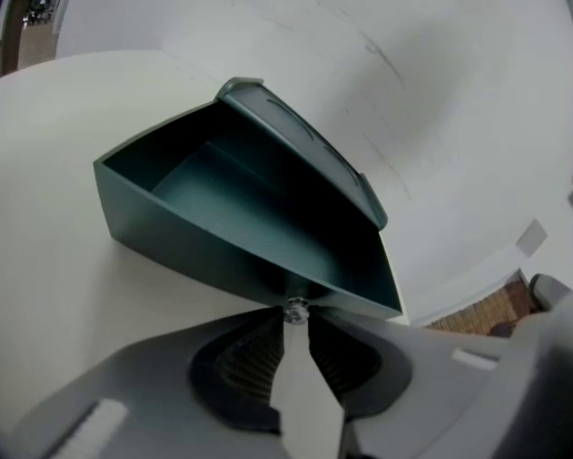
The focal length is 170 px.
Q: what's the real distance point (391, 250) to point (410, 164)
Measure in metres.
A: 0.396 metres.
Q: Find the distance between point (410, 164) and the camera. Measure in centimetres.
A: 38.8 centimetres.
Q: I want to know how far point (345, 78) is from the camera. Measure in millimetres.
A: 270 millimetres.
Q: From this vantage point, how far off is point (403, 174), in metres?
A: 0.413 metres.
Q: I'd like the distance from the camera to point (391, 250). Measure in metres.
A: 0.654 metres.
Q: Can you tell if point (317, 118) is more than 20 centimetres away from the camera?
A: Yes.
